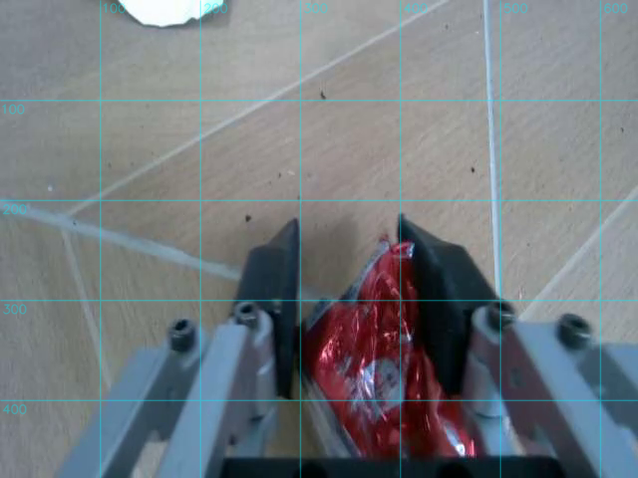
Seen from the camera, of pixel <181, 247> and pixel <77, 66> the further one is pixel <77, 66>.
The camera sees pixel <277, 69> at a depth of 19.2 cm.
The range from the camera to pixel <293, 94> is 18.7 cm.
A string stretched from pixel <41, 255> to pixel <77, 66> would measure 8.7 cm.
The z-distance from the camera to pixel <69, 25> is 18.8 cm.
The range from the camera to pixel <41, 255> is 14.4 cm.
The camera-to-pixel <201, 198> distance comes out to 16.1 cm.
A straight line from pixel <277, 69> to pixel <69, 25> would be 12.5 cm long.
